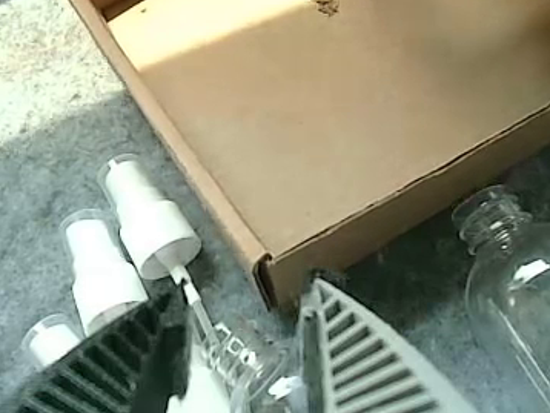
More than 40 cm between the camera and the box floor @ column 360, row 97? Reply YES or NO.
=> NO
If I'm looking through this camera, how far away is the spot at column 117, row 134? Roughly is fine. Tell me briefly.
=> 26 cm, roughly.
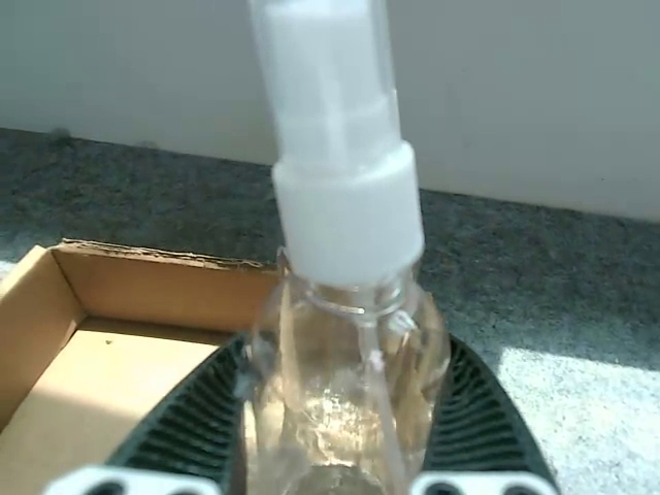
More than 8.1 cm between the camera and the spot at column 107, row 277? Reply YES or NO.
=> YES
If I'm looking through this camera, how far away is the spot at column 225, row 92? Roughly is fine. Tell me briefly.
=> 28 cm, roughly.
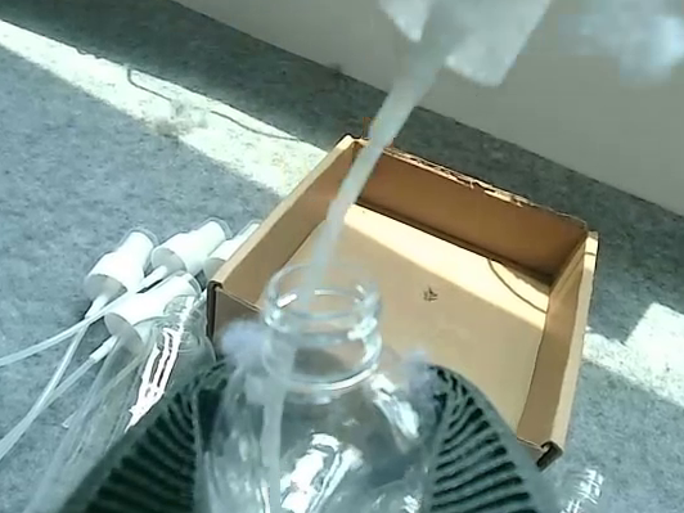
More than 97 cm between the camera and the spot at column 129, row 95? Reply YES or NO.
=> NO
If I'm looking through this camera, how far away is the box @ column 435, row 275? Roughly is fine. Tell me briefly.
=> 33 cm, roughly.
